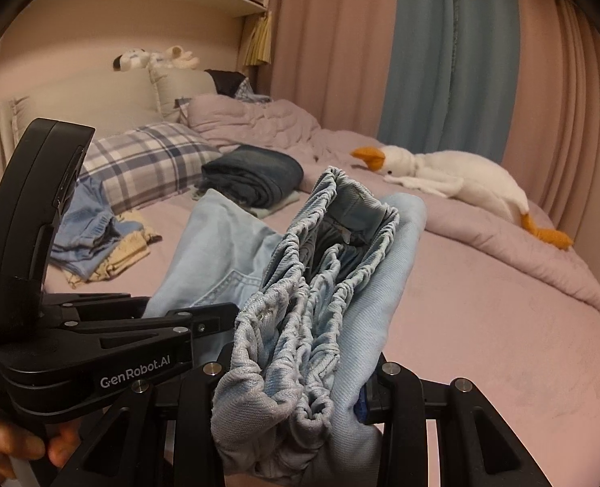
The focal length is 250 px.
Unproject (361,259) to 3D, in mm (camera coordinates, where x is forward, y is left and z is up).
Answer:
(114, -29, -7)

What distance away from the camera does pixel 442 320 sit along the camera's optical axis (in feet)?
0.916

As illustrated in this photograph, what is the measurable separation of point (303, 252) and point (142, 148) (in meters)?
0.554

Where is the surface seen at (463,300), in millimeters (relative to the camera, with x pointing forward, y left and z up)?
(324, -257, -85)

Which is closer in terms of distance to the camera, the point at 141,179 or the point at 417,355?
the point at 417,355

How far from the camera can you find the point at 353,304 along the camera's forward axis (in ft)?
0.316

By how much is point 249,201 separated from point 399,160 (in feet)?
1.632

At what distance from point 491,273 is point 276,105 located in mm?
1053

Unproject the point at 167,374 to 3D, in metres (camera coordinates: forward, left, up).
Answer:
(0.096, 0.064, -0.062)

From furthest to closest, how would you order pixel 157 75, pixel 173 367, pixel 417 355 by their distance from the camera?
pixel 157 75 → pixel 417 355 → pixel 173 367

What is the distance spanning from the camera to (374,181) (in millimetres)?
597

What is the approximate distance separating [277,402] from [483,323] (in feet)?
1.178

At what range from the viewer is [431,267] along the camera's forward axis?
39.4 centimetres

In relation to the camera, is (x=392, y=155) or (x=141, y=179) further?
(x=392, y=155)

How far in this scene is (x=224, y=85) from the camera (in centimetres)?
92.4

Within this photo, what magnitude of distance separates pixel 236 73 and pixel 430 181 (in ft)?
3.444

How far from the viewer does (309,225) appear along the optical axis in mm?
105

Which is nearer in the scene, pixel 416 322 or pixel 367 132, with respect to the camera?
pixel 416 322

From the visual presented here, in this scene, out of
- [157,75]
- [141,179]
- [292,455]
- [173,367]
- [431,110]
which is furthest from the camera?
[431,110]

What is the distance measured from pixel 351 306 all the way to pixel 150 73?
3.462 ft

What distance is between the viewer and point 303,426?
0.196 feet

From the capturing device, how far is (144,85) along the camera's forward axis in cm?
64.5

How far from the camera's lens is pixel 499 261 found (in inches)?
18.10
